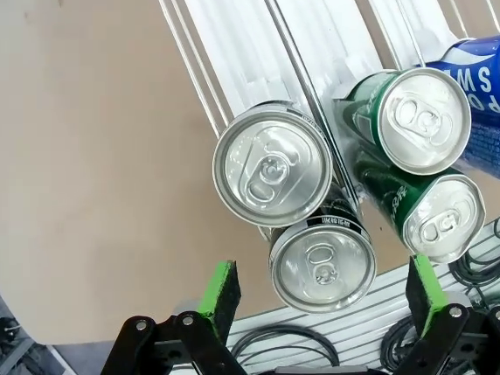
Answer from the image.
Need to know the nearer one: the white three-lane plastic rack or the beverage can near (271,160).
Answer:
the beverage can
Ignore everything else; how wide is the beverage can near (271,160)? No need to be exact.
Answer:
about 54 mm
The beverage can near (271,160) and the white three-lane plastic rack near (267,27): distance? No need to be exact.
Answer:
about 163 mm
